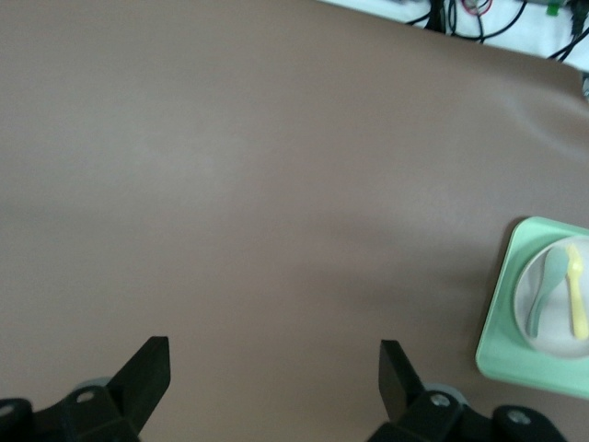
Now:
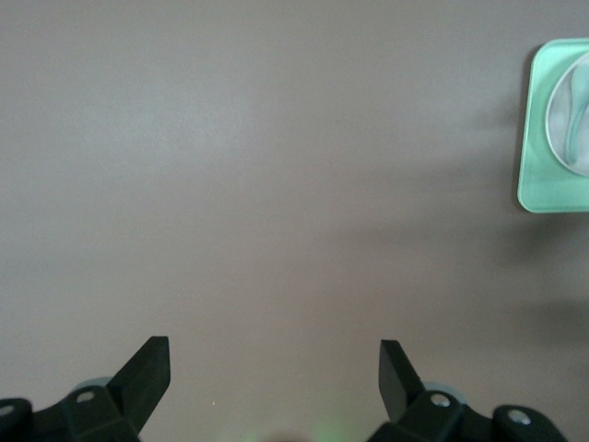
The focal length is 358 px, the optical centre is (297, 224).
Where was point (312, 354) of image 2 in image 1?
out of view
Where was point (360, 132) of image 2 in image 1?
[336, 250]
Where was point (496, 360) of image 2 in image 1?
out of view
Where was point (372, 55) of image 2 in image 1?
[366, 180]
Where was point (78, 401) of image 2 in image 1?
on the gripper
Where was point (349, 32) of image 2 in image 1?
[350, 151]
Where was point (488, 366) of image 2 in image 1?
out of view
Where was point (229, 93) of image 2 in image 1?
[212, 175]
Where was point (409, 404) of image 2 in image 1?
on the gripper
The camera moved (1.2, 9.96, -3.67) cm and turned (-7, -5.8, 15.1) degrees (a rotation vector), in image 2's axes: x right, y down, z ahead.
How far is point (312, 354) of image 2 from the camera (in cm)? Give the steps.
Same point in image 1: out of view, so can't triangulate
Depth by eye ≈ 66.1 cm
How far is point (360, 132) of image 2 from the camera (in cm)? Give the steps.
Same point in image 1: (336, 250)
Lens distortion: small
Corrected for the turn = (336, 250) rotated by (7, 5.8, -15.1) degrees = (373, 191)
Parallax in y = 191 - 132 = 59 px
Pixels from centre = 191 - 224 = -33 px
Depth = (focal length · move down - pixels from centre · move ahead) / parallax = (358 · 9.96 - (-33) · (-3.67)) / 59 = (3565.68 - 121.11) / 59 = 3444.57 / 59 = 58.4 cm
